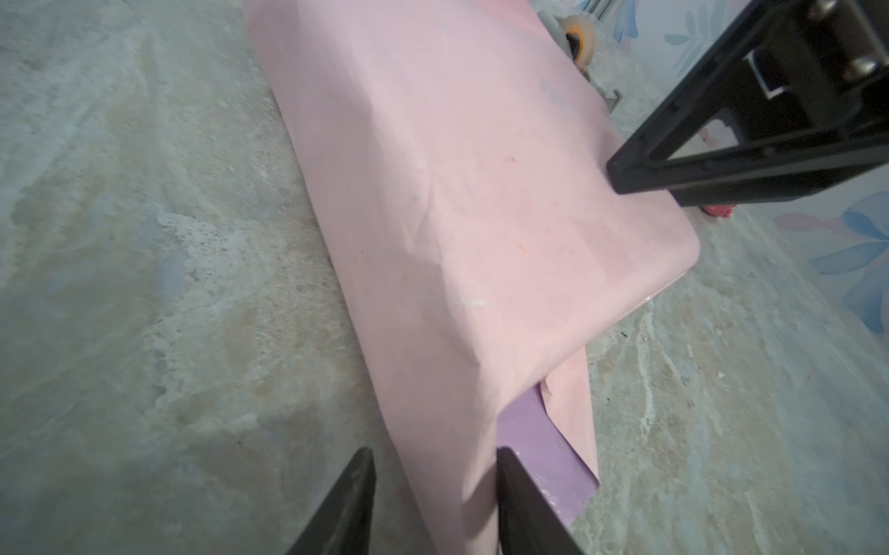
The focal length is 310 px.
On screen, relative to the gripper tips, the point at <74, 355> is higher.
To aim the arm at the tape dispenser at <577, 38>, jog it 13.6 centimeters right and 15.0 centimeters up.
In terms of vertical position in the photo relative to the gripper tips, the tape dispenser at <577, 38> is further up.
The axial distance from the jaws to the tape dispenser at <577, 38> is 29.5 centimeters.
